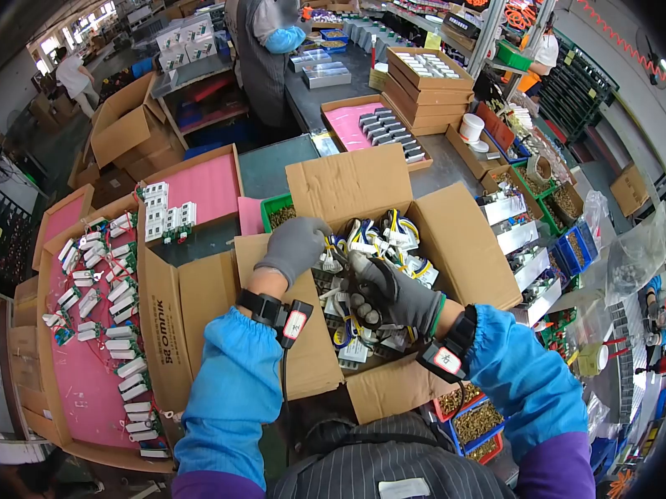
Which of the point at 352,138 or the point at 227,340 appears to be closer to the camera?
the point at 227,340

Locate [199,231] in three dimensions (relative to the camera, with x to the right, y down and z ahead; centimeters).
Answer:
(-43.0, -5.8, 74.3)

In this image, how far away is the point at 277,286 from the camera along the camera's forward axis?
1.024ft

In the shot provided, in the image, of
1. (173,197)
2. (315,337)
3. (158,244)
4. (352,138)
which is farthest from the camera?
(352,138)

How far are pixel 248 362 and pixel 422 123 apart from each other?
0.970 metres

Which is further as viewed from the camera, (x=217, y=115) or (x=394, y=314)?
(x=217, y=115)

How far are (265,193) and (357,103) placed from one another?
57.6cm

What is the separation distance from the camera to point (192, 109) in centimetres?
149.2

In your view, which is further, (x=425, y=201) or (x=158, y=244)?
(x=158, y=244)

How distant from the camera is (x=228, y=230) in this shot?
2.456ft

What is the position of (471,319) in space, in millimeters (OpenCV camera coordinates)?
(179, 89, 284)

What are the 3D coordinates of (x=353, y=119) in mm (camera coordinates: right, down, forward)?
(85, -522, 929)

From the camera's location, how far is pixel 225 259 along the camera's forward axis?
0.425 m

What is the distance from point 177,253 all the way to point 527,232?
110.8 cm

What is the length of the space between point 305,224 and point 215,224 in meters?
0.500

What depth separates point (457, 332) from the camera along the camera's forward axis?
0.285 metres

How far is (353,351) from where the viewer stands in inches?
15.70

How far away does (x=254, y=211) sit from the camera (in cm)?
75.6

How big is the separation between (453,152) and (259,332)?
1.008 m

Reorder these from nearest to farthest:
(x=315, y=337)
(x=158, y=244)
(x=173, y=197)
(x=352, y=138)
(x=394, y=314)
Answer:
(x=394, y=314), (x=315, y=337), (x=158, y=244), (x=173, y=197), (x=352, y=138)

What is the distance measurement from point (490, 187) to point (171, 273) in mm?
1022

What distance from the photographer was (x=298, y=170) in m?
0.431

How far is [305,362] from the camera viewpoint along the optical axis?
345mm
